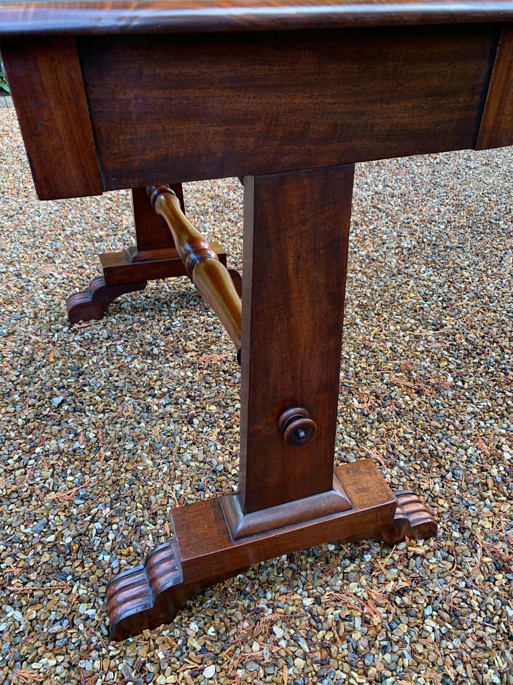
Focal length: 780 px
Relative to the camera, the turned stretcher bar located at (200,262) sits at a depth of 1.366 metres.
From where the picture was taken, the table pedestal leg located at (278,412) is about 1.007 metres away.
Between the scrolled wooden foot located at (146,594) and the spot at pixel (481,52), the one lying at greater depth is the scrolled wooden foot located at (146,594).
